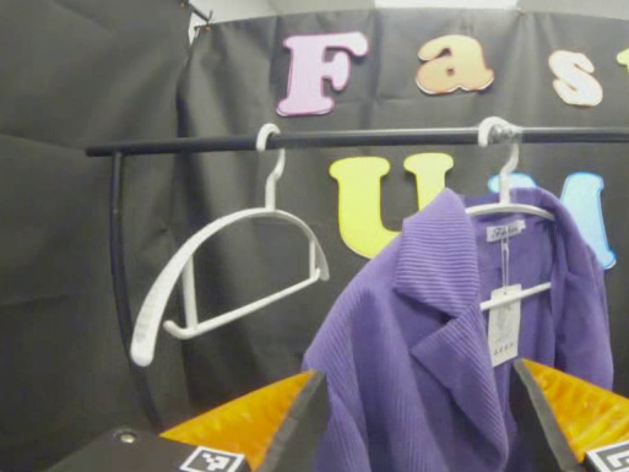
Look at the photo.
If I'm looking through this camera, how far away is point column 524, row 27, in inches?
approximately 38.1 inches
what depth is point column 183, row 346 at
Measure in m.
approximately 1.037 meters
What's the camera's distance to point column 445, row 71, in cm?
approximately 102.1 centimeters
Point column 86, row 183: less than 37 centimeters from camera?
no
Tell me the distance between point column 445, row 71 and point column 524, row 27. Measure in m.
approximately 0.355 meters
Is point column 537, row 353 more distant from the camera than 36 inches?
no
